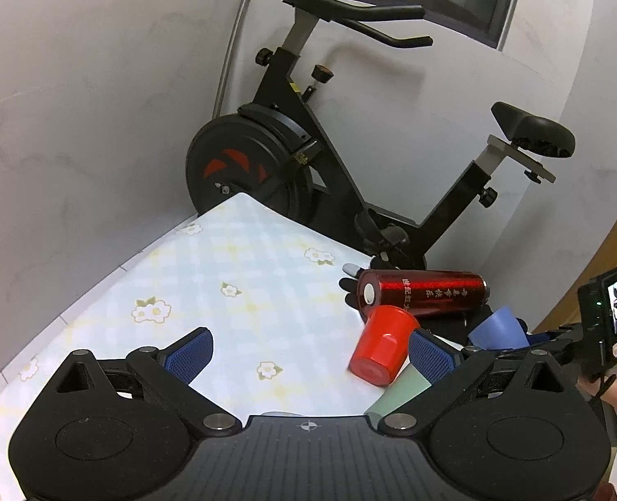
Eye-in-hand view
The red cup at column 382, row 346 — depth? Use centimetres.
~28.6 cm
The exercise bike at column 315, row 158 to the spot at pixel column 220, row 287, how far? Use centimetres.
~56.5 cm
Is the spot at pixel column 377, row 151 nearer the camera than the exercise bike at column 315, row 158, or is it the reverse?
the exercise bike at column 315, row 158
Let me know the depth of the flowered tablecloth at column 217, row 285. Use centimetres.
~36.4 cm
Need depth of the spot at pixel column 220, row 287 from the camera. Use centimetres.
~36.2 cm
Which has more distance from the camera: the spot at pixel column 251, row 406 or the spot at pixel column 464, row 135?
the spot at pixel column 464, row 135
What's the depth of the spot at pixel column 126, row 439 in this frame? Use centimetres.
~4.6 cm
